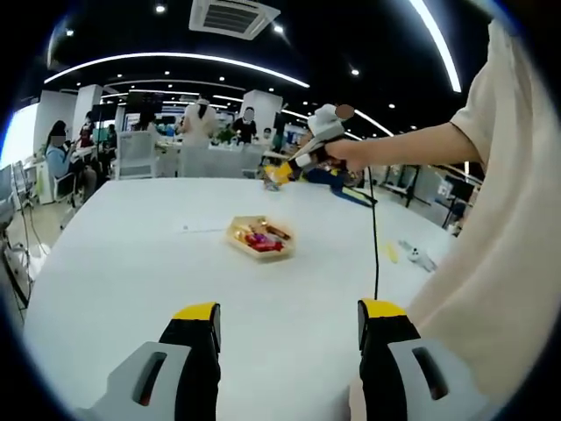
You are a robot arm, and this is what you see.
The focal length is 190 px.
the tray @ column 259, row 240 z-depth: 50.4 centimeters
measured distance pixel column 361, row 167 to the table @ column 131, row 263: 55.3 centimeters
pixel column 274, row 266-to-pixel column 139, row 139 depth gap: 89.5 centimeters
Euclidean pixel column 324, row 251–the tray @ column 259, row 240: 20.8 centimeters
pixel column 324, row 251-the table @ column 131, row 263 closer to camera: the table @ column 131, row 263
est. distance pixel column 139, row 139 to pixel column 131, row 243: 169.0 centimeters
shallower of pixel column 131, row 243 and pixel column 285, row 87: pixel column 131, row 243
